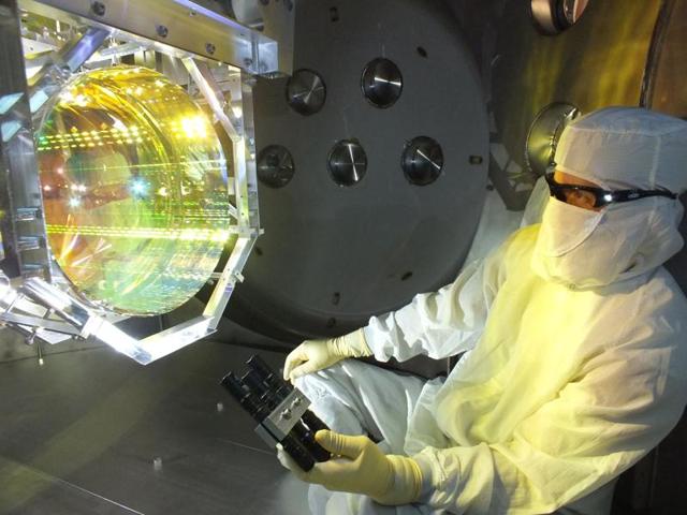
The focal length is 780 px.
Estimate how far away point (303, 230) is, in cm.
130.8
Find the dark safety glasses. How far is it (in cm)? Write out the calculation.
Location: (597, 193)
Edge pixels: (549, 190), (676, 197)
Size in pixels = √((676 − 549)² + (197 − 190)²) = 127 px
Actual size ≈ 16.0 cm
Depth = focal length × actual size / size in pixels = 780 × 16.0 / 127 = 98.3 cm
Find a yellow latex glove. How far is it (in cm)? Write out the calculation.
Location: (361, 470)
Edge pixels: (279, 450), (421, 484)
Size in pixels = √((421 − 279)² + (484 − 450)²) = 146 px
Actual size ≈ 18.4 cm
Depth = focal length × actual size / size in pixels = 780 × 18.4 / 146 = 98.3 cm
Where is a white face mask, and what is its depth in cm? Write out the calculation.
Location: (604, 241)
Edge pixels: (532, 255), (676, 227)
Size in pixels = √((676 − 532)² + (255 − 227)²) = 147 px
Actual size ≈ 18.2 cm
Depth = focal length × actual size / size in pixels = 780 × 18.2 / 147 = 96.6 cm
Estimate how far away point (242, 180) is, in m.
1.105
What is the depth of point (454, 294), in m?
1.210
